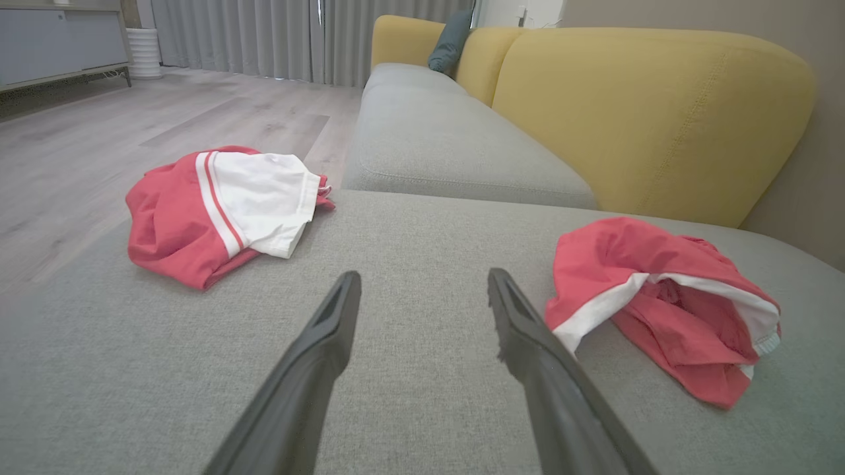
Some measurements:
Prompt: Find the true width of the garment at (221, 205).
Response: 187 millimeters

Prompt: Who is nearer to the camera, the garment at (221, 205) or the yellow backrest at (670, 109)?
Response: the garment

